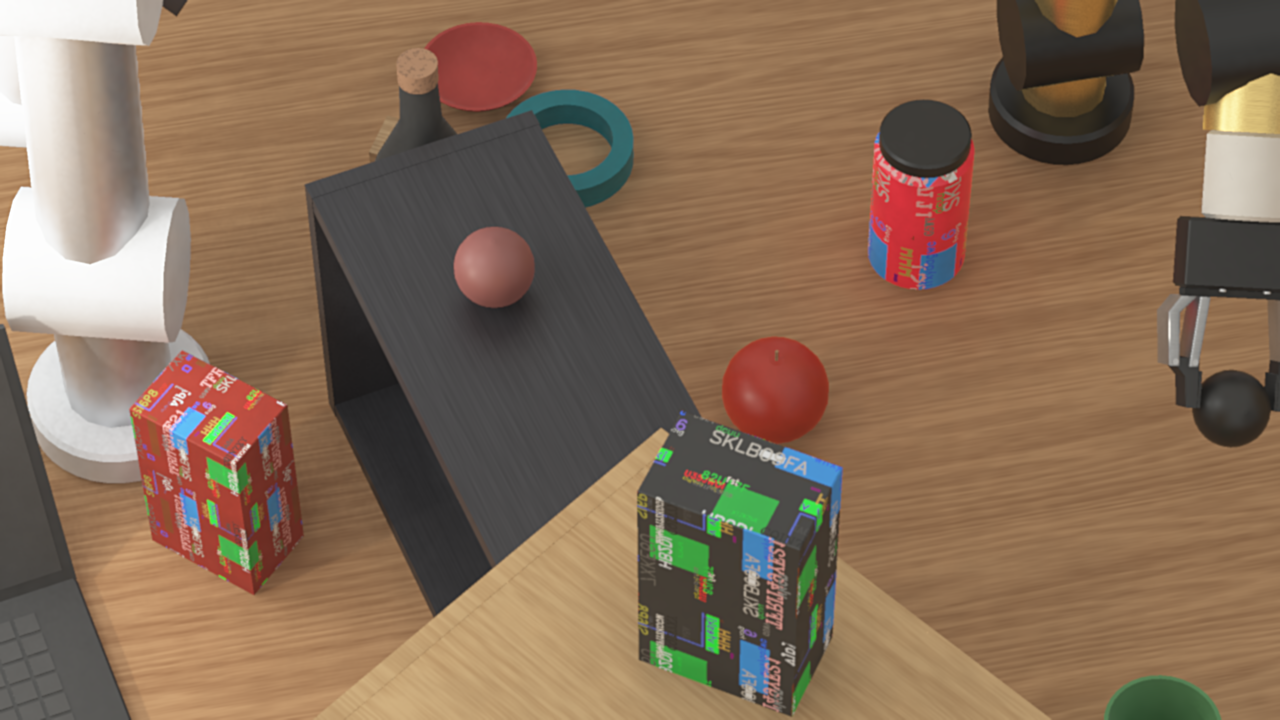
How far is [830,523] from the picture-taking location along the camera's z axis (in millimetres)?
2222

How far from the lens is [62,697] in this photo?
9.522 ft

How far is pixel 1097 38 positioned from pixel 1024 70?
0.063 metres

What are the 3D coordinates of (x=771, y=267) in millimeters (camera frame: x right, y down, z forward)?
(105, -74, 3165)

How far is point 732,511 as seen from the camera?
218.4 centimetres

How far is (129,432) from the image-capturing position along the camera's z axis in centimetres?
302.4

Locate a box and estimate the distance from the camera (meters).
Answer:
(737,562), 2.204 meters

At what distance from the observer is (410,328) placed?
2.796 m

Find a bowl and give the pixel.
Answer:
(482, 66)

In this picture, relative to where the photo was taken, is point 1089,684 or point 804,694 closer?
point 804,694

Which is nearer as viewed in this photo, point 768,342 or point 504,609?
point 504,609

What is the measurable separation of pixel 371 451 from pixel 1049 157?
61.4 centimetres

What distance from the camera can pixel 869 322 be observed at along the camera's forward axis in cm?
313.0

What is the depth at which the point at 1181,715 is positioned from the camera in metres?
2.818

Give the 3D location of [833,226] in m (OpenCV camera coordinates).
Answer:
(0.155, -0.107, 3.191)

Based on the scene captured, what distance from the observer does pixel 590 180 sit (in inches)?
125.62

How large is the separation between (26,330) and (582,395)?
17.63 inches

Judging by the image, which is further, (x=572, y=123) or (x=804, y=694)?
(x=572, y=123)

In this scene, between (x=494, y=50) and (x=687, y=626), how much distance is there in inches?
43.89
